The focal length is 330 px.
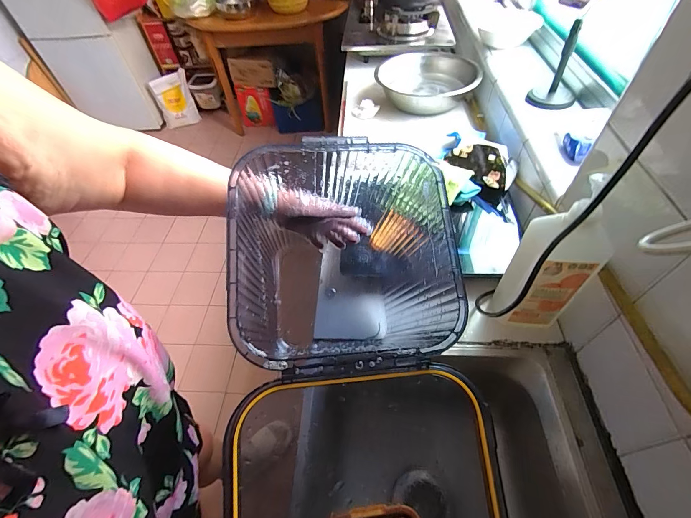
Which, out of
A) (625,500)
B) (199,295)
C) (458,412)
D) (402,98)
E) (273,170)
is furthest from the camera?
(199,295)

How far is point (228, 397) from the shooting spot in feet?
4.454

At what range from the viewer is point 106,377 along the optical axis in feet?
0.821

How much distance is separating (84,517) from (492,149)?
840 mm

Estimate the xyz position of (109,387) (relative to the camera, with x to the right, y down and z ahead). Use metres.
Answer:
(-0.175, 0.096, 0.246)

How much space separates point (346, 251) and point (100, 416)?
472mm

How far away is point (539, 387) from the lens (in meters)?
0.535

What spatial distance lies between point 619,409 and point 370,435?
0.439 m

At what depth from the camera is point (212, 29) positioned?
1.872m

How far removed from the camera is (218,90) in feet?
8.213

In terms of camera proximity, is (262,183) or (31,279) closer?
(31,279)

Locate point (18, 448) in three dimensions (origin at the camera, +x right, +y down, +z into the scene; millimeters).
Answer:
(-177, 103, 179)

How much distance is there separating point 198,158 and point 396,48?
1.130 meters

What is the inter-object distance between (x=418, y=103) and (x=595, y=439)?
90.9 cm

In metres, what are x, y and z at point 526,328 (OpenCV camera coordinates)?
(0.335, 0.128, 0.613)

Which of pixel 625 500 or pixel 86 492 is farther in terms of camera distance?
pixel 625 500

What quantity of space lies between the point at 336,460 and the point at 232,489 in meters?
0.481

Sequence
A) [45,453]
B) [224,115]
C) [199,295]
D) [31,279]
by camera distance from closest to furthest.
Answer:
[45,453]
[31,279]
[199,295]
[224,115]

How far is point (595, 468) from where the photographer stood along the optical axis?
0.467m

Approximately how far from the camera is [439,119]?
1.077 metres

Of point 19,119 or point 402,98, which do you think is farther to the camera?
point 402,98

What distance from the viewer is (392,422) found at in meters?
0.699

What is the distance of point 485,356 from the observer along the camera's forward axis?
570mm
